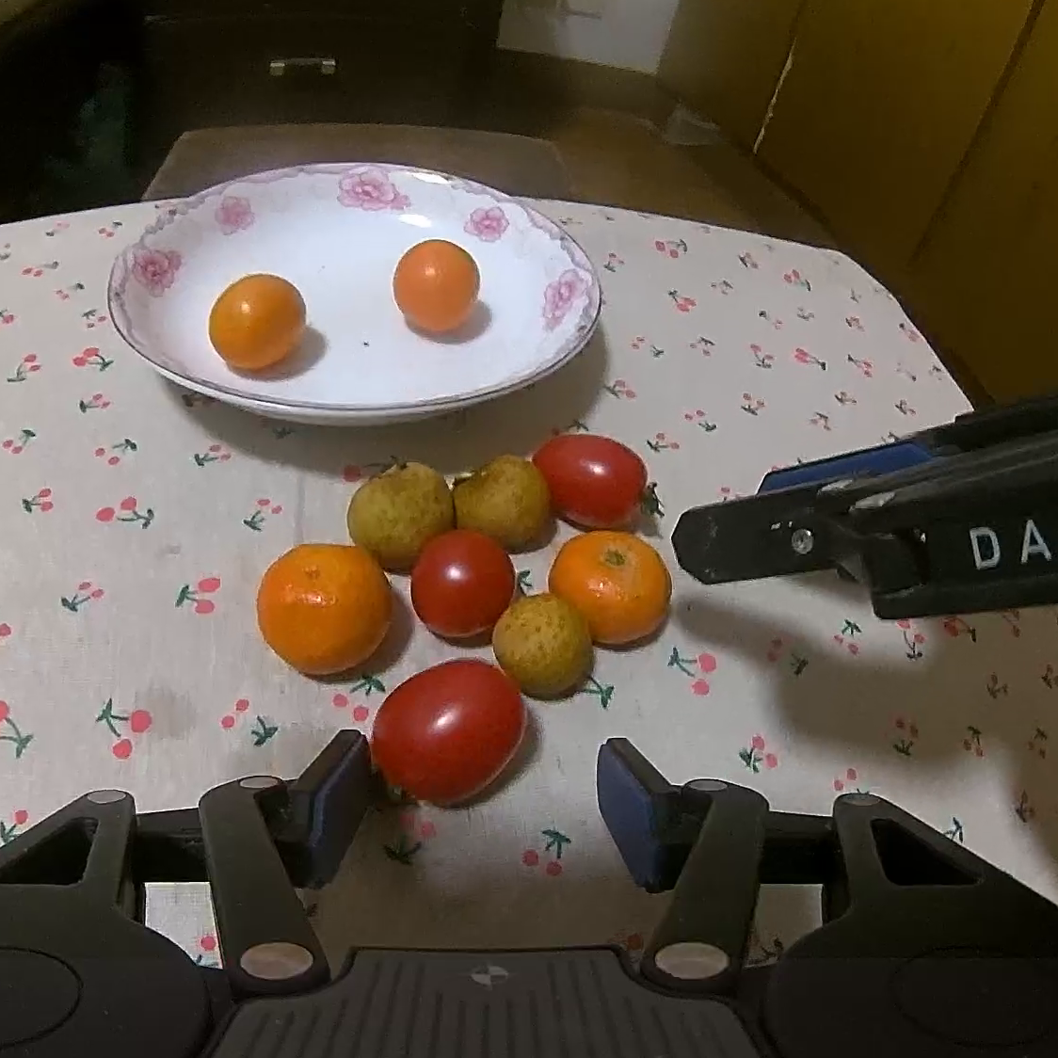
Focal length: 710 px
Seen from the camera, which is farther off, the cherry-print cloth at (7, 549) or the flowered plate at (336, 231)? flowered plate
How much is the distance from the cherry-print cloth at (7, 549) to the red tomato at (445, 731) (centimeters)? 15.0
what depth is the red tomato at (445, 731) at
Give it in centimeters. 14.6
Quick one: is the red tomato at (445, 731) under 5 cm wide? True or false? True.
